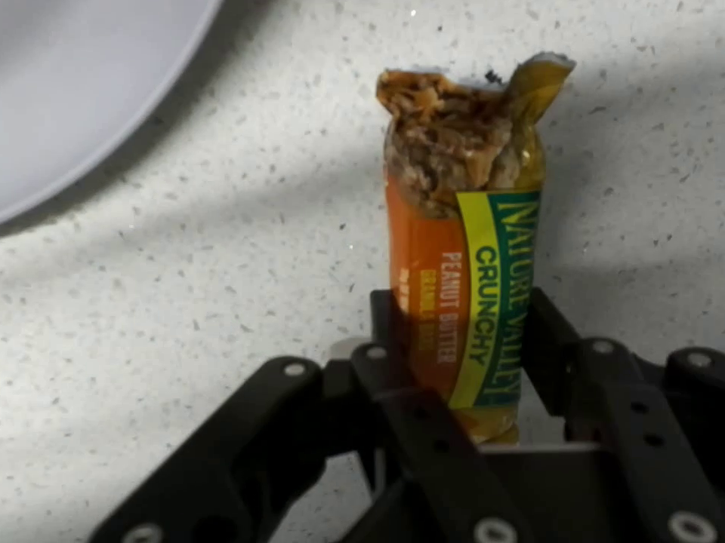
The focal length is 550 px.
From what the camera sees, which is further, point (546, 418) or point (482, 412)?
point (546, 418)

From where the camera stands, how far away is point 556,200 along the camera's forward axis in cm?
18.4

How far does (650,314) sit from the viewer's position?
0.691 feet

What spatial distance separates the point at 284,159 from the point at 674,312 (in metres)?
0.157

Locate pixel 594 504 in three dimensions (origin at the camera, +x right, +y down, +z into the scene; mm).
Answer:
(35, 35, 85)

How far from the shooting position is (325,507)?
0.228 metres

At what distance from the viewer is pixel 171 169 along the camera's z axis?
162 mm

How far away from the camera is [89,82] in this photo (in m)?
0.142

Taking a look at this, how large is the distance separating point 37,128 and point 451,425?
130 mm

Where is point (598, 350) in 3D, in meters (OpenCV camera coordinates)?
(0.053, 0.018, 0.126)

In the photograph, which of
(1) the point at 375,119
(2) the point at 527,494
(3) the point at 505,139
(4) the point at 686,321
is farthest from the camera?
(4) the point at 686,321

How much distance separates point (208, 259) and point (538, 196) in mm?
102

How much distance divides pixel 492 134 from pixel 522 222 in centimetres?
2.5

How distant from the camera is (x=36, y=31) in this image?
13.9 centimetres

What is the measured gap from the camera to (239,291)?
0.604 feet

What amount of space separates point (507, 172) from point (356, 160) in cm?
4.7

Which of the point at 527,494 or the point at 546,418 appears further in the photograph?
the point at 546,418

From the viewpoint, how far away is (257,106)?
0.516ft

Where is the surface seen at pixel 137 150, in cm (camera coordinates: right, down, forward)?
(-6.5, -3.5, 15.8)

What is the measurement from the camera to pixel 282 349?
0.196 metres

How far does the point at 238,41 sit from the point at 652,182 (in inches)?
5.47

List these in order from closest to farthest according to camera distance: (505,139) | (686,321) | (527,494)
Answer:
(527,494) < (505,139) < (686,321)
